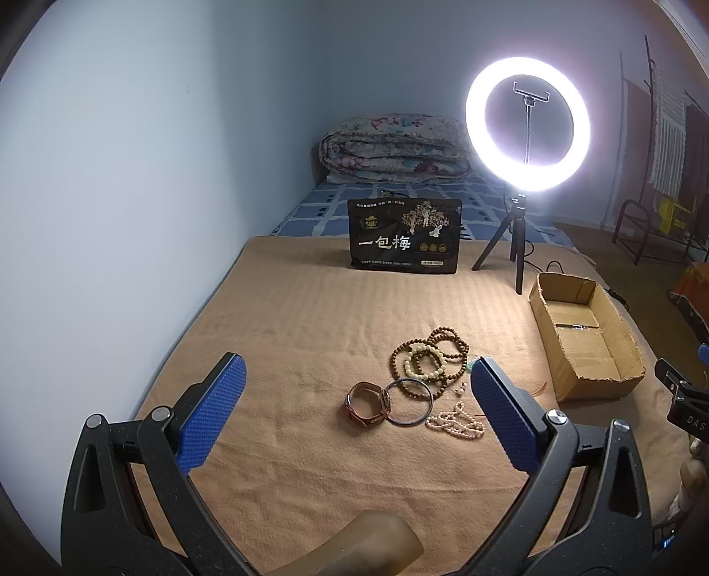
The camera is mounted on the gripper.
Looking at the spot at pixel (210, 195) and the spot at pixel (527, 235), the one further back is the spot at pixel (527, 235).
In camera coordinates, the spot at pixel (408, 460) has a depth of 265mm.
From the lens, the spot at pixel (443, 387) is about 341mm away.
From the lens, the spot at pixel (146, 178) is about 340mm away.
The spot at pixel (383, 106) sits 1278mm from the camera.
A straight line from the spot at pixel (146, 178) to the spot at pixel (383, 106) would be 1317mm long.
